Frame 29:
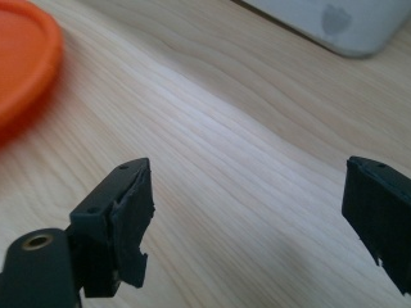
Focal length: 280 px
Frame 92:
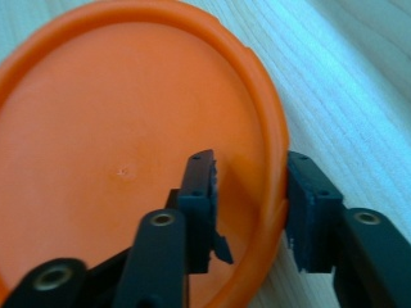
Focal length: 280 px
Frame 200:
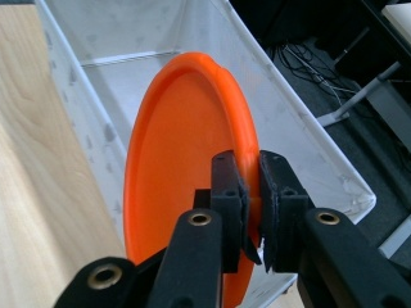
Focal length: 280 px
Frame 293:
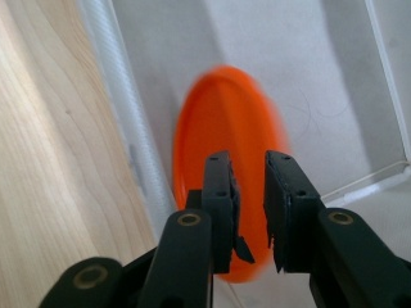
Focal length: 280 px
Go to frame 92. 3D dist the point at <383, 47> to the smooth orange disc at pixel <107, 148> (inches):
5.2
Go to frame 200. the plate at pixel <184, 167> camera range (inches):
8.1
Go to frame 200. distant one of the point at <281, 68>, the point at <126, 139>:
point at <281, 68>
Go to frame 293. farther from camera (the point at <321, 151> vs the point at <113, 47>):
point at <321, 151>
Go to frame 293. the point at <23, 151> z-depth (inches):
10.2
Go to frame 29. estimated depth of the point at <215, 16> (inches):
8.3
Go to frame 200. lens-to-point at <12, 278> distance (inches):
14.2
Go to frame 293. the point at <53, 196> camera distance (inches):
10.4
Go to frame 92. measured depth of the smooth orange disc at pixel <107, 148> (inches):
4.9
